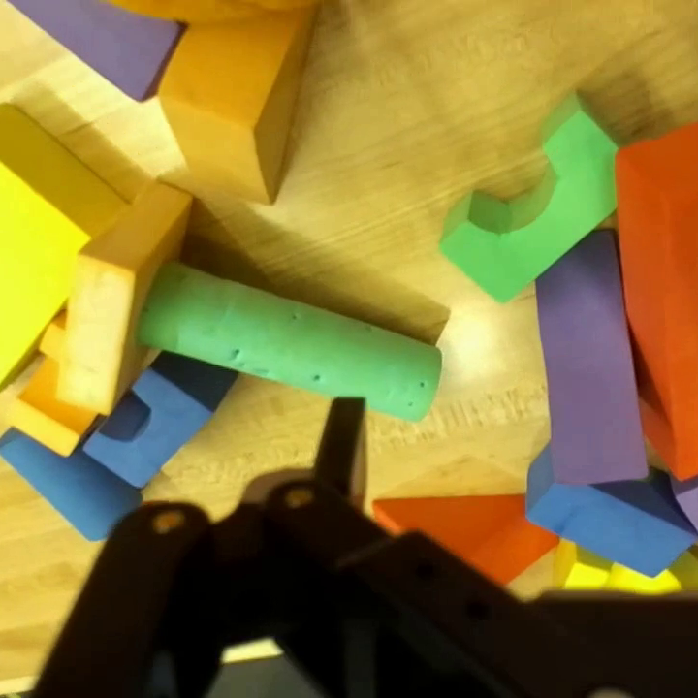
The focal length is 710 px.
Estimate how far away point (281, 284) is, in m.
0.340
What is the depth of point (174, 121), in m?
0.260
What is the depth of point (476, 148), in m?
0.293
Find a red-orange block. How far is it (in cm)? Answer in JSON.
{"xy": [692, 175], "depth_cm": 22.2}
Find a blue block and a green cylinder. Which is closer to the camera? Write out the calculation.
Blue block: pixel (615, 517), depth ≈ 33.3 cm
Green cylinder: pixel (214, 321), depth ≈ 29.8 cm
Depths: 29.8 < 33.3
Closer: green cylinder
